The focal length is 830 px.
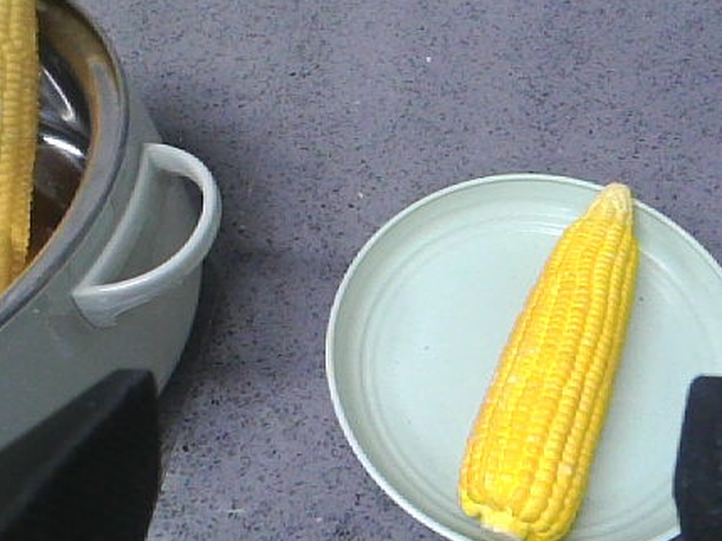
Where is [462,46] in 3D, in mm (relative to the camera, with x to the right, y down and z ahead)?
(66, -146, 532)

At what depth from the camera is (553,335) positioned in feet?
1.164

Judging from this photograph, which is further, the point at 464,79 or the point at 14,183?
the point at 464,79

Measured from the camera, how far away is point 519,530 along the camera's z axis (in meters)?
0.326

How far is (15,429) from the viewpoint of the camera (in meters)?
0.311

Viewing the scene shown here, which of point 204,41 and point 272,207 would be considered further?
point 204,41

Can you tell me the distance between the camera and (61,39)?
36.2cm

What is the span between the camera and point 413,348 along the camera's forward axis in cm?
40.2

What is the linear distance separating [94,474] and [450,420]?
0.956 feet

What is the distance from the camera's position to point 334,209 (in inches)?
18.27

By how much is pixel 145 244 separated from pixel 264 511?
0.429 ft

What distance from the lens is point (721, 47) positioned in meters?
0.515

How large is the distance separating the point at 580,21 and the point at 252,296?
0.287m

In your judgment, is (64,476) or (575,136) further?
(575,136)

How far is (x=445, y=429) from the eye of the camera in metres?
0.379

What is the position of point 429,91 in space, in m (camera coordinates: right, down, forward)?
(0.043, -0.111, 0.511)

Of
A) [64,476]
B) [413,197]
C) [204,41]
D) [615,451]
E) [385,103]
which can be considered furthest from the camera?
[204,41]

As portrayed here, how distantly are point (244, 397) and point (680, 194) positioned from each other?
0.257m

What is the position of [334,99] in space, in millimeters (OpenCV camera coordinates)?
(-15, -105, 512)

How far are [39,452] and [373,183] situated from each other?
385 mm

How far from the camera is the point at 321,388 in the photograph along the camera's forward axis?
0.404 metres

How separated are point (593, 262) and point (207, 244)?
175mm

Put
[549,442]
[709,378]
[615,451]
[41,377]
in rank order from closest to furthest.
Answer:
[709,378]
[41,377]
[549,442]
[615,451]
